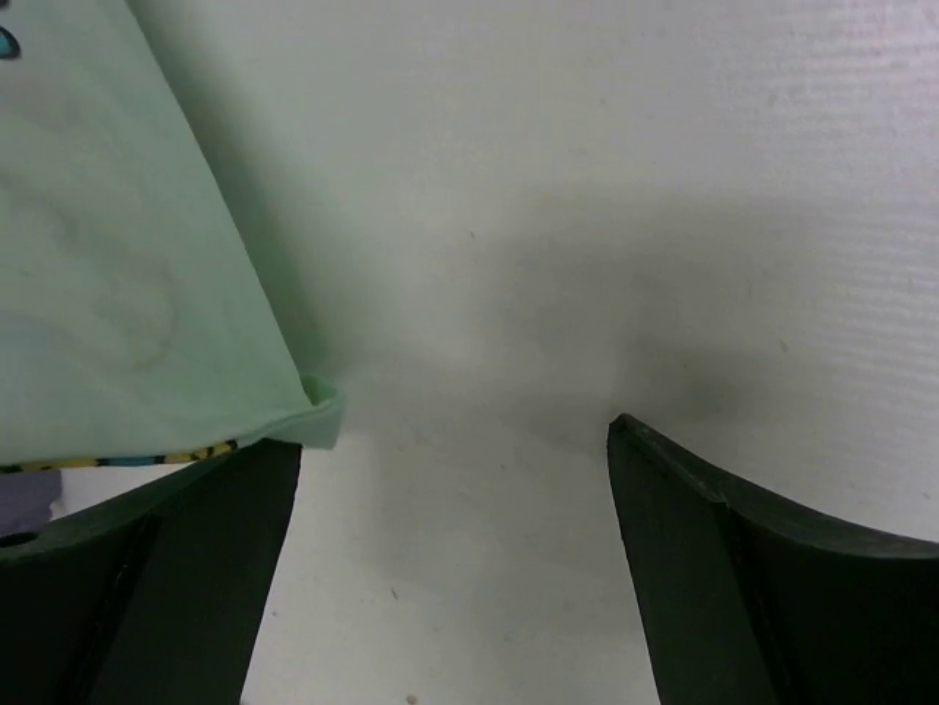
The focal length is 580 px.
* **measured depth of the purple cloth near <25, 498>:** 290 millimetres.
